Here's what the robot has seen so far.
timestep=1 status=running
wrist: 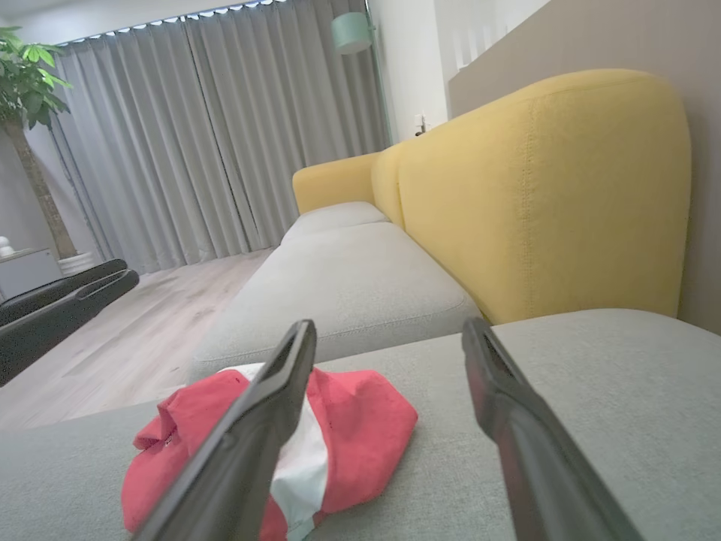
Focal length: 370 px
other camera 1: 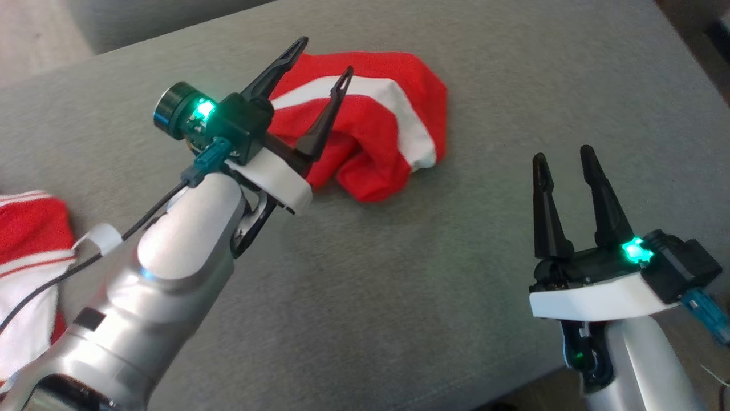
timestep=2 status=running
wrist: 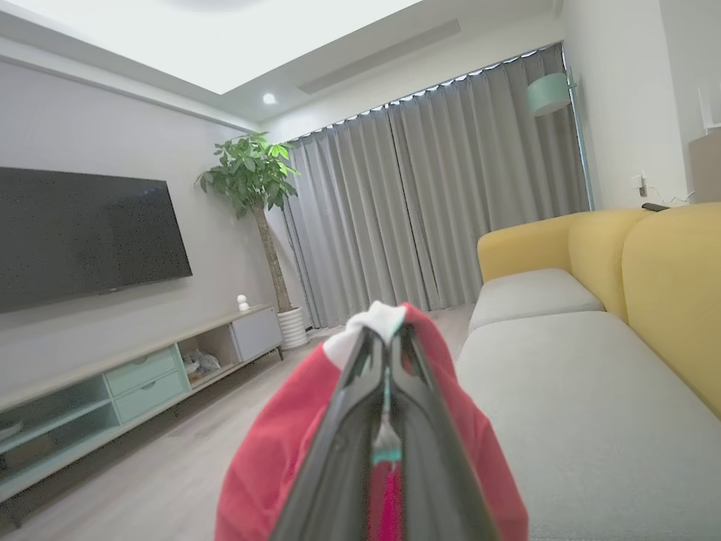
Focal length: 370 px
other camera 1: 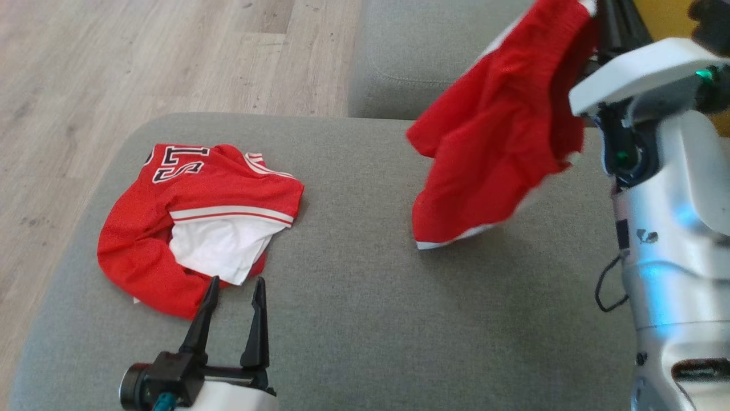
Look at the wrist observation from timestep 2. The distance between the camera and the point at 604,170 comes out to 95.2 inches.
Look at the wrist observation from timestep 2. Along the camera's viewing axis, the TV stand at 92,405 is 72.2 inches out.
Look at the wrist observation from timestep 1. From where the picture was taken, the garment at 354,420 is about 10.1 inches away.
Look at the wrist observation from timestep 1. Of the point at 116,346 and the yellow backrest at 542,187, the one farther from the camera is the point at 116,346.
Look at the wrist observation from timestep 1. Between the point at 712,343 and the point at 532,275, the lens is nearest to the point at 712,343.
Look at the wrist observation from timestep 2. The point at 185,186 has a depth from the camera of 121.0 inches.
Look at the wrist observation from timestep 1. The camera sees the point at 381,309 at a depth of 26.8 inches.
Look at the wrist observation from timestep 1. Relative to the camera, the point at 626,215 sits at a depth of 21.6 inches.
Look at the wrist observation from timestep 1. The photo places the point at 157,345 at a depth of 68.5 inches.
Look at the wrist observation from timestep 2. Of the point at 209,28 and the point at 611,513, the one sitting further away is the point at 209,28.
